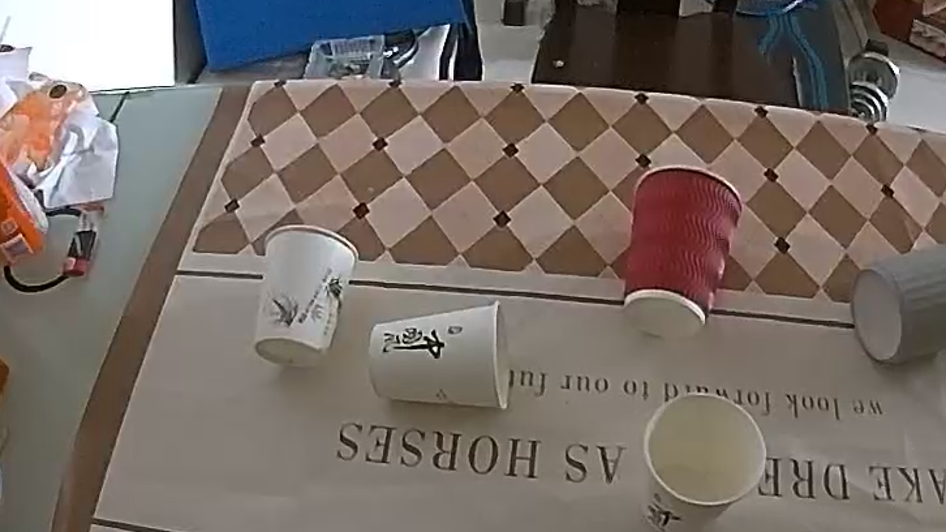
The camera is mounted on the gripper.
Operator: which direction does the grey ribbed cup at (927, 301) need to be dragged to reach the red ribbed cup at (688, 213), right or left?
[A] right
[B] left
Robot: [B]
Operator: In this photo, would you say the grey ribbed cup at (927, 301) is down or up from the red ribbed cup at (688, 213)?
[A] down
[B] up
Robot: [A]
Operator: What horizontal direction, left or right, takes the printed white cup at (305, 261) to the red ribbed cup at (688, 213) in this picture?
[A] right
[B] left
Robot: [A]
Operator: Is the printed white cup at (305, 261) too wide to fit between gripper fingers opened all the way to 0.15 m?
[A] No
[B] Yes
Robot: [A]
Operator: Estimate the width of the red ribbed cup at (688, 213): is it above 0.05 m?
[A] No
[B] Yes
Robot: [B]
